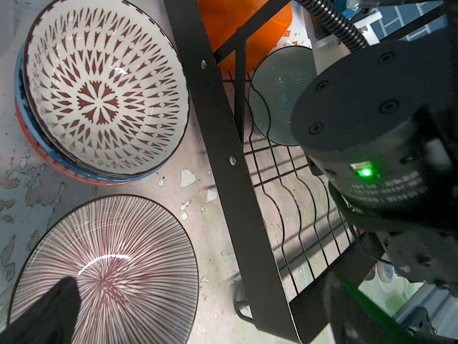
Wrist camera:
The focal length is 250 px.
Prompt: Select right or left: where is the striped bowl at pixel (122, 264) relative to the gripper jaws in the photo?
A: right
B: left
Response: B

Prompt: What horizontal direction, left or right, takes the dark-patterned bowl at pixel (103, 89) to the dish rack at pixel (212, 82) in this picture?
A: left
B: right
Response: B

Prompt: To land on the striped bowl at pixel (122, 264), should the dark-patterned bowl at pixel (103, 89) move up or down on screen?
A: up
B: down
Response: B

Prompt: To bring the striped bowl at pixel (122, 264) over to the dish rack at pixel (212, 82), does the robot need to move it down or up in the image?
A: up
B: down
Response: A

